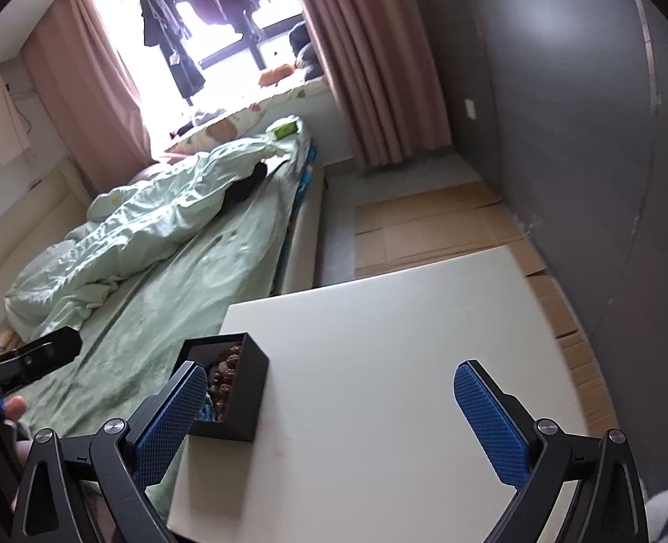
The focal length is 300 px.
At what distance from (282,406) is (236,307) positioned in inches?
8.20

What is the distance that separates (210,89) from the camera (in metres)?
2.171

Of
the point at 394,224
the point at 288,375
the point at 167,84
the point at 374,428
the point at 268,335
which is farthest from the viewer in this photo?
the point at 167,84

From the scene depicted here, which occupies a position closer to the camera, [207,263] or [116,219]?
[207,263]

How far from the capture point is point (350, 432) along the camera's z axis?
0.844 feet

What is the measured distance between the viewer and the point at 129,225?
0.783m

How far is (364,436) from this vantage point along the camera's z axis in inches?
9.84

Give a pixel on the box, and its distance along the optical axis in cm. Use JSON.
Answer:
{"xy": [234, 390], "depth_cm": 27.1}

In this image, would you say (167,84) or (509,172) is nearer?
(509,172)

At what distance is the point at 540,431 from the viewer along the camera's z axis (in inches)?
2.31

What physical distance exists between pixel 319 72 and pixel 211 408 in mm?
1755

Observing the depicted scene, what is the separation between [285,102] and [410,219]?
102.3 cm

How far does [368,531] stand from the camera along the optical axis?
175mm

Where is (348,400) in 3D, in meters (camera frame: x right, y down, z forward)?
(0.016, 0.133, 0.286)

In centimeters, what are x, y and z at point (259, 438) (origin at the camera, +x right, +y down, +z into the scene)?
(-8.1, 18.2, 27.8)

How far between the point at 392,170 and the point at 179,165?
1177 mm

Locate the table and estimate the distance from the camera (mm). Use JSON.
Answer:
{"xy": [396, 333], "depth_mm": 328}

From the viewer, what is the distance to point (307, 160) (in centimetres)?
130.3

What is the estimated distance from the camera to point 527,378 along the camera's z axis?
226 millimetres
